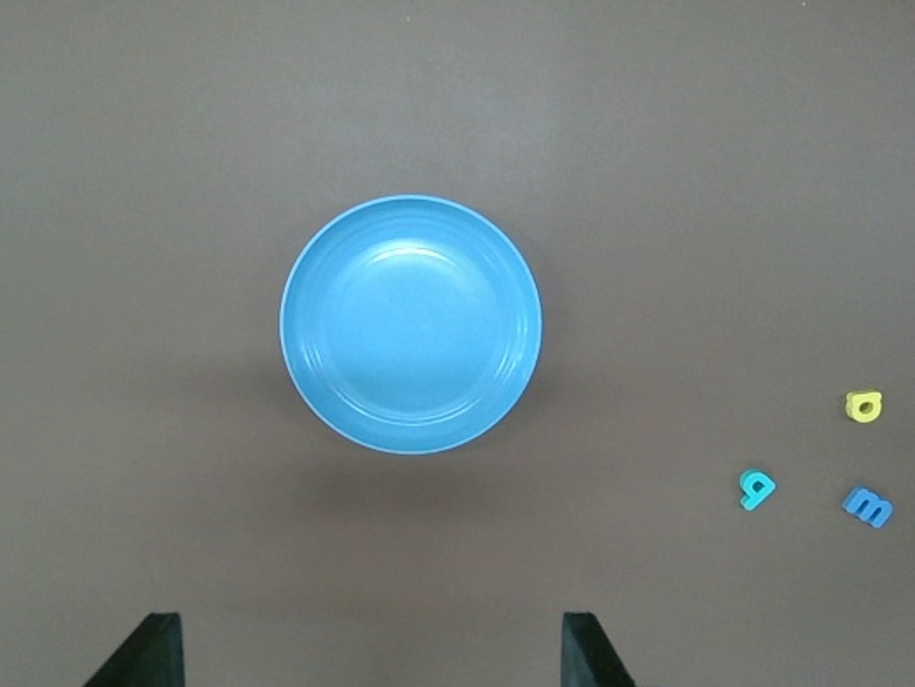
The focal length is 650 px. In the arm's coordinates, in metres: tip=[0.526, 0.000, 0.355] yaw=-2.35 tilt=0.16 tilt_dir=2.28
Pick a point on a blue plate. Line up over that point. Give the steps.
Blue plate: at (411, 316)
Going straight down, the gripper lands at: (407, 350)
Error right in the picture ≈ 0.004 m
Error up in the picture ≈ 0.027 m
Picture right, in the arm's axes = (cos(yaw), sin(yaw)) = (cos(-2.35), sin(-2.35)) = (-0.703, -0.711)
Picture up, in the arm's axes = (-sin(yaw), cos(yaw)) = (0.711, -0.703)
Move = error right × picture right + error up × picture up = 0.004 × (-0.703, -0.711) + 0.027 × (0.711, -0.703) = (0.016, -0.022) m
Target = tip + move = (0.526, 0.000) + (0.016, -0.022) = (0.542, -0.022) m
Length of the move = √(0.016² + (-0.022)²) = 0.027 m
Lined up before the move (within 0.02 m)? 0.027 ≥ 0.02, so no
